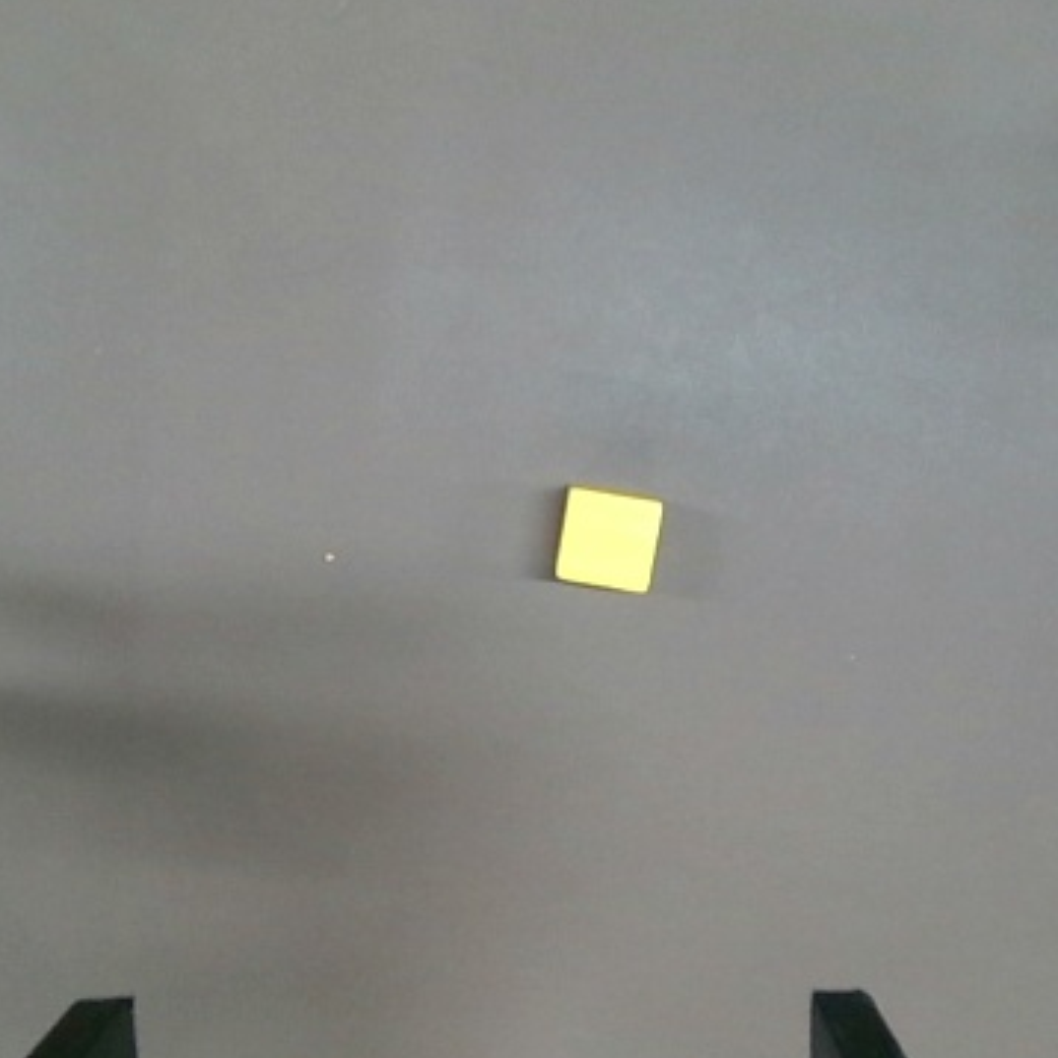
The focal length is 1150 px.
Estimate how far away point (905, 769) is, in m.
0.67
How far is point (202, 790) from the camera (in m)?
0.67
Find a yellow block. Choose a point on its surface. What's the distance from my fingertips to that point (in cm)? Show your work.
Where the fingertips would meet: at (475, 1015), depth ~ 16.4 cm
Yellow block: at (613, 527), depth ~ 60.2 cm
Forward = object depth - fingertip depth = 60.2 - 16.4 = 43.8 cm
Right of the fingertips ~ 4.3 cm
Down from the fingertips ~ -9.7 cm
Distance = sqrt(forward**2 + right**2 + down**2) = sqrt(43.8**2 + 4.3**2 + (-9.7)**2) = 45.1 cm
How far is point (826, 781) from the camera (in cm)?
66.9
